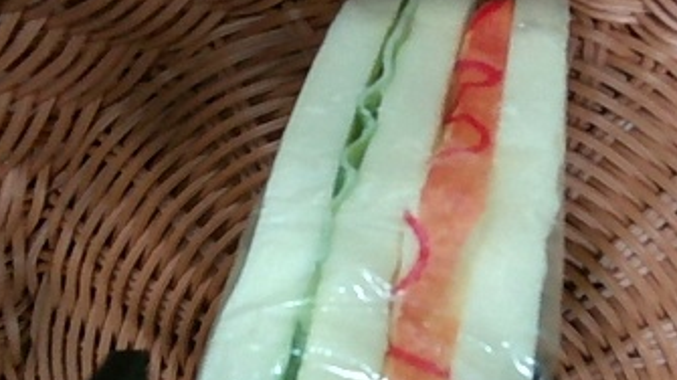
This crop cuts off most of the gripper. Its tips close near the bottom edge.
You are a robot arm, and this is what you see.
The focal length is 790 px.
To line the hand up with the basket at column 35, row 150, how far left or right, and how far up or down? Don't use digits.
left: seventy-six millimetres, then up: forty-one millimetres
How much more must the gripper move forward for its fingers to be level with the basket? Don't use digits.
thirty-seven millimetres
